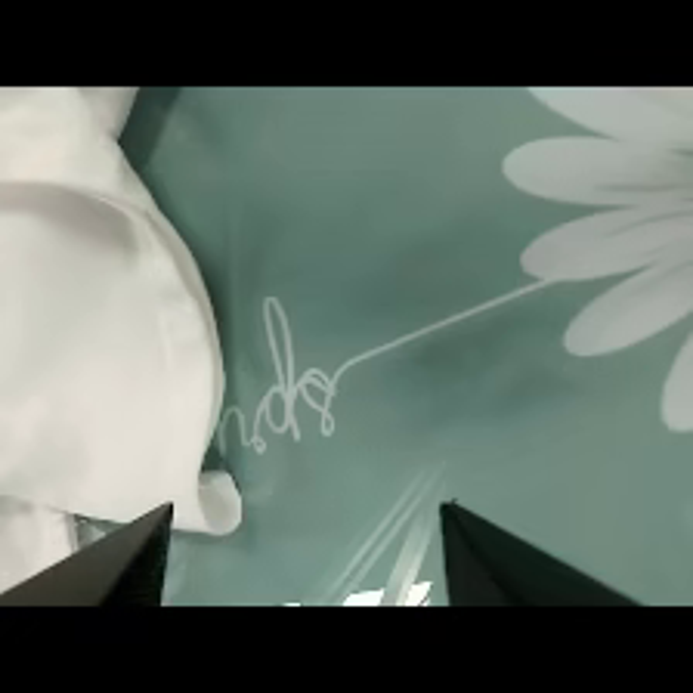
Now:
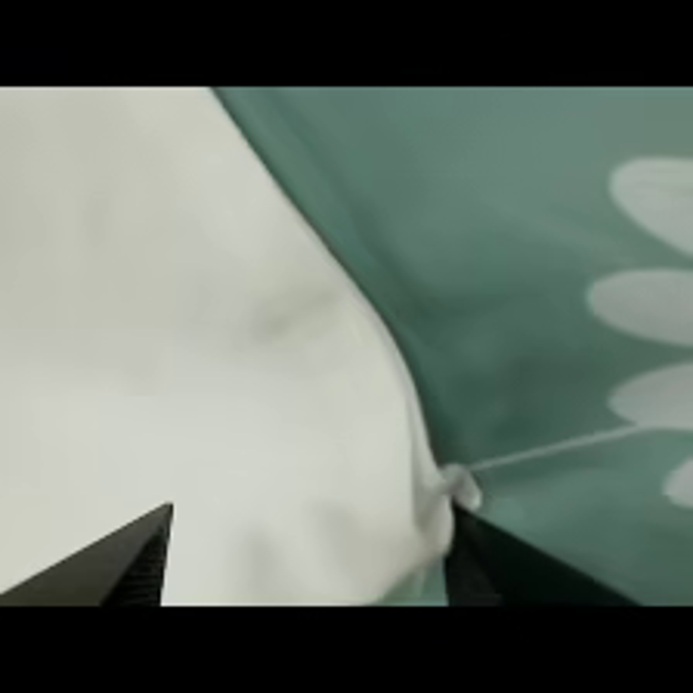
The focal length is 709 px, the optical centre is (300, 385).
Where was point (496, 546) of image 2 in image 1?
on the gripper
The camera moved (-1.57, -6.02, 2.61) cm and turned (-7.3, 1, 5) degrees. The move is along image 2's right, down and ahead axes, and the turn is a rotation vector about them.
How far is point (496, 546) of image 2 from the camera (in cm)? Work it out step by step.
In image 1: it moves with the camera, so can't triangulate
Depth ≈ 16.3 cm
